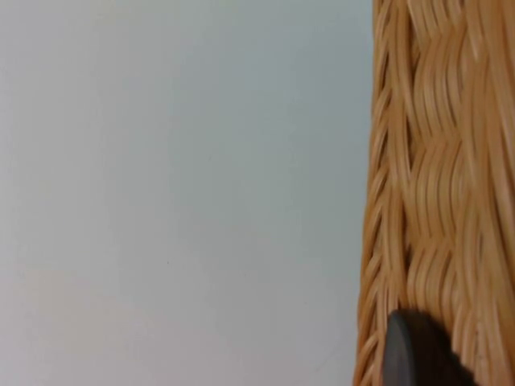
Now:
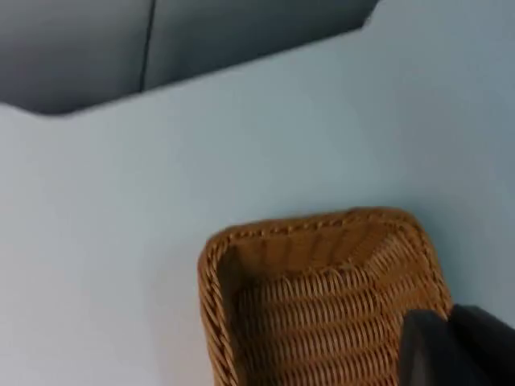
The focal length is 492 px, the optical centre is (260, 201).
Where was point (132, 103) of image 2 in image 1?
out of view
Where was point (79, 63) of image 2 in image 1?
out of view
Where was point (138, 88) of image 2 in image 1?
out of view
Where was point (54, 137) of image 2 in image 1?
out of view
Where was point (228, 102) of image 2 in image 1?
out of view
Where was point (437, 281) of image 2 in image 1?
out of view
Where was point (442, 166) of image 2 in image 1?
out of view
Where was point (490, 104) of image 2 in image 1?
out of view
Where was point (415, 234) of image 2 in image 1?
out of view
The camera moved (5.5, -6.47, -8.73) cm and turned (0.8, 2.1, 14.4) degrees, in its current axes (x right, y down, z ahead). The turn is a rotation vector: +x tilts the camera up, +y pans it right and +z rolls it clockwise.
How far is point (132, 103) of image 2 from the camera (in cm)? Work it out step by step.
Match in image 1: out of view, so can't triangulate
Depth by eye ≈ 42.1 cm
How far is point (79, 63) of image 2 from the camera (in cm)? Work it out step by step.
Match in image 1: out of view, so can't triangulate
Depth by eye ≈ 47.1 cm
